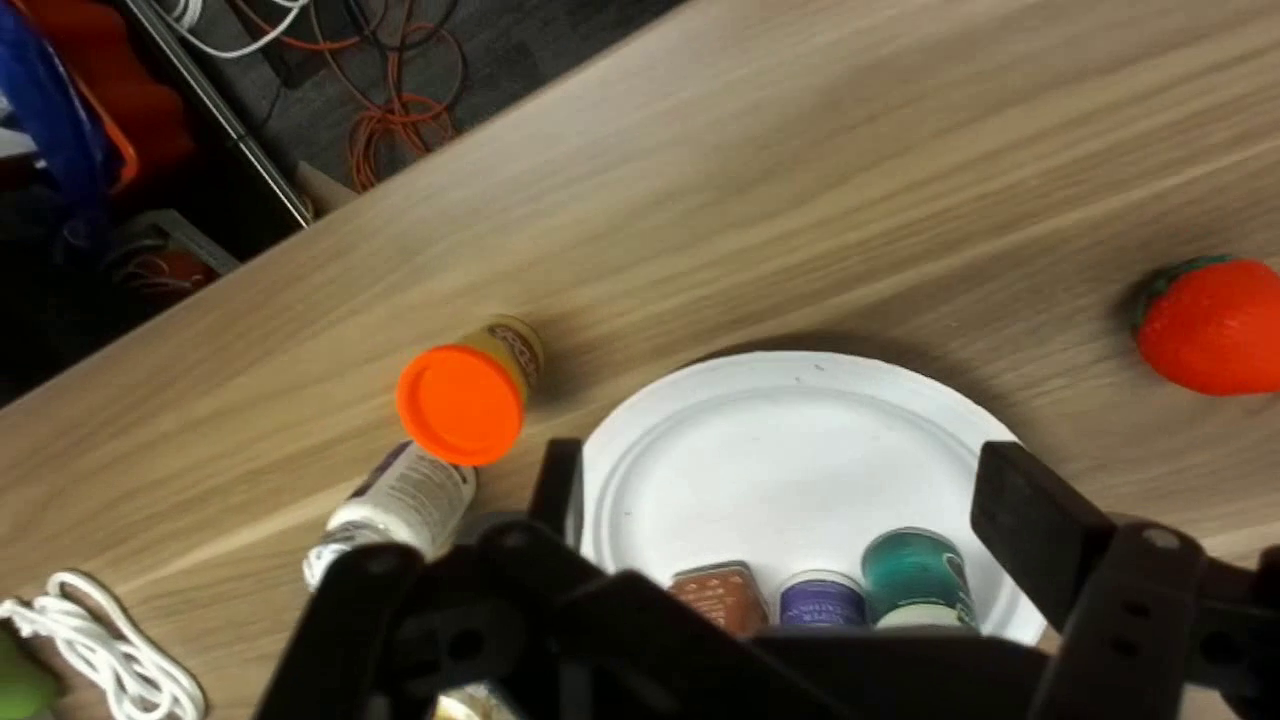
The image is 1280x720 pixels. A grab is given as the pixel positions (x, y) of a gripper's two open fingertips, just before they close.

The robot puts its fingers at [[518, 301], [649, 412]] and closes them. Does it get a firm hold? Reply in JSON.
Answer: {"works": false, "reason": "slips"}

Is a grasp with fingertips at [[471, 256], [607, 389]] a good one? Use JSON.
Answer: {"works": false, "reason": "slips"}

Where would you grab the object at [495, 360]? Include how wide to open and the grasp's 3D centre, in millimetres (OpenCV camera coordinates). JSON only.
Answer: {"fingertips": [[419, 320], [550, 432]], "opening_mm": 73, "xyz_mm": [-67, 6, 312]}

